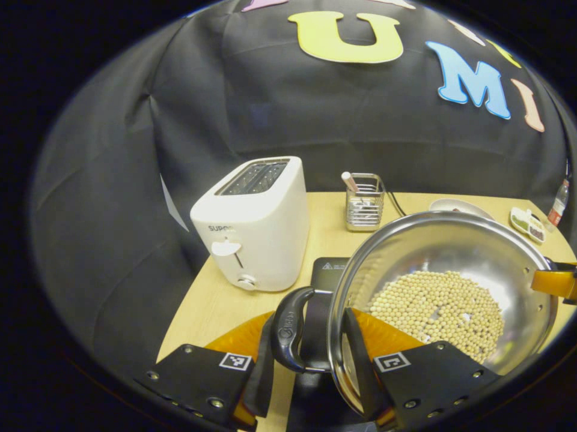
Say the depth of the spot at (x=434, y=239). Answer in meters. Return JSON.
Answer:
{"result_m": 0.191}
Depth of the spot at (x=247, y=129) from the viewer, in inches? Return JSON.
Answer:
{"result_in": 19.9}
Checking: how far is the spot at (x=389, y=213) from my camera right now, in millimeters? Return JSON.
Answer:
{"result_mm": 446}
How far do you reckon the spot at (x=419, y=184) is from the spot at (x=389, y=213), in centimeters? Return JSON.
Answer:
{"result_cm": 20.8}
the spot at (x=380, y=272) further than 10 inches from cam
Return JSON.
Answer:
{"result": false}
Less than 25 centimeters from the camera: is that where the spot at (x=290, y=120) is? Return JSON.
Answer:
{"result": false}
